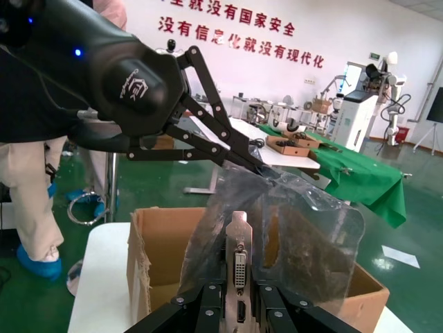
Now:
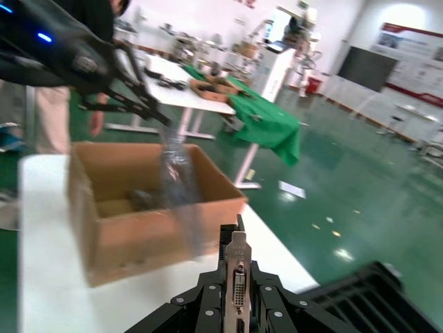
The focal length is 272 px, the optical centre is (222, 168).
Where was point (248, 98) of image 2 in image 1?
[332, 150]
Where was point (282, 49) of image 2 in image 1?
[363, 97]
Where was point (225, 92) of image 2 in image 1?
[306, 146]
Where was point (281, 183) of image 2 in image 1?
[385, 249]
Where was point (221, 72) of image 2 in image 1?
[299, 127]
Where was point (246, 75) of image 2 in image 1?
[321, 131]
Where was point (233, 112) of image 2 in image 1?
[319, 166]
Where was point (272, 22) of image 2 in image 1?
[344, 77]
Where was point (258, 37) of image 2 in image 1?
[330, 92]
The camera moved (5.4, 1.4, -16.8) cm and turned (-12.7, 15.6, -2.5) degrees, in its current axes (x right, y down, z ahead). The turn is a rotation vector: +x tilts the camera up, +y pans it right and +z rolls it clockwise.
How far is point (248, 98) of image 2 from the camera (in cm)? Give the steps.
Same point in image 1: (332, 150)
Lens distortion: small
Without the rotation = (332, 150) rotated by (12.7, -15.6, 2.5) degrees = (257, 94)
Disparity in x = 257 - 248 = 9 px, too small to triangulate
Depth by eye ≈ 221.0 cm
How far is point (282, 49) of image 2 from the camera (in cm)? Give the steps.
Same point in image 1: (363, 97)
Lens distortion: small
Without the rotation = (363, 97) rotated by (12.7, -15.6, 2.5) degrees = (290, 43)
Disparity in x = 290 - 282 = 8 px, too small to triangulate
Depth by eye ≈ 318.3 cm
